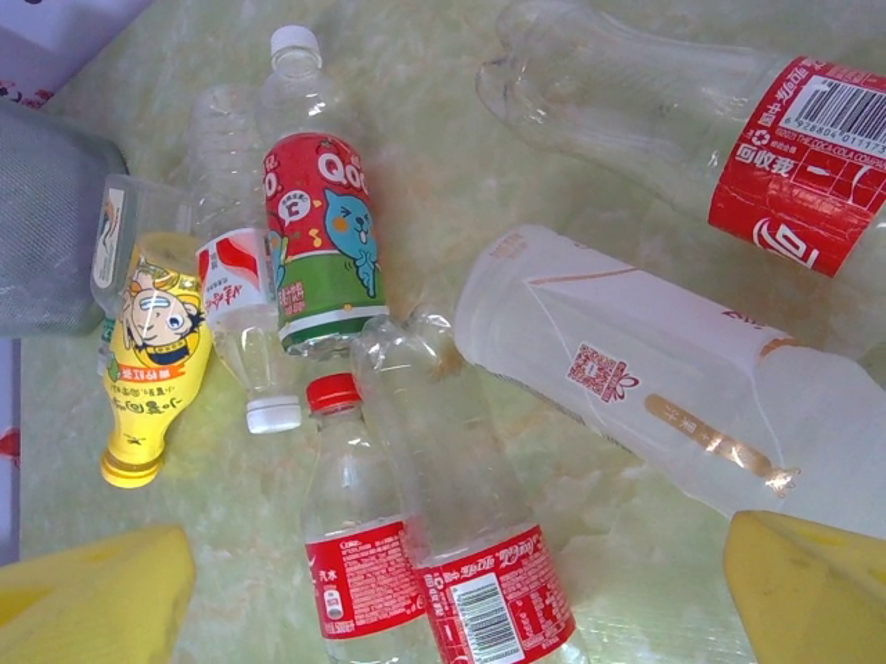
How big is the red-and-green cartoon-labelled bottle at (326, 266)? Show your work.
Physical span ≈ 12.3 cm
Edge pixels: (311, 133), (336, 345)
Span in pixels = sqrt((336 - 311)^2 + (345 - 133)^2) = 213 px
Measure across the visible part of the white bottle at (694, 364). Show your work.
Physical span ≈ 6.1 cm
Edge pixels: (651, 464), (720, 305)
Span in pixels = sqrt((720 - 651)^2 + (464 - 305)^2) = 173 px
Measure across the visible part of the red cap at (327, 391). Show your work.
Physical span ≈ 2.7 cm
Edge pixels: (308, 396), (355, 386)
Span in pixels = sqrt((355 - 308)^2 + (396 - 386)^2) = 48 px
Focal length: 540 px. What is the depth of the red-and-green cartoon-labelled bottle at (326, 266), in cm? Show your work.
Depth = focal length * physical span / span in pixels = 540 * 12.3 / 213 = 31.2 cm
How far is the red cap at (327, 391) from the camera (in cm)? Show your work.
Depth = focal length * physical span / span in pixels = 540 * 2.7 / 48 = 30.4 cm
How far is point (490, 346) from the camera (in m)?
0.219
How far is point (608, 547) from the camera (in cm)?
24.8
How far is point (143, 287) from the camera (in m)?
0.350
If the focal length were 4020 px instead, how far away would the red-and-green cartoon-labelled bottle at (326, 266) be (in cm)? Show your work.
Depth = focal length * physical span / span in pixels = 4020 * 12.3 / 213 = 232.1 cm
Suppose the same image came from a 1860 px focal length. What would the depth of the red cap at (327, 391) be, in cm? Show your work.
Depth = focal length * physical span / span in pixels = 1860 * 2.7 / 48 = 104.6 cm
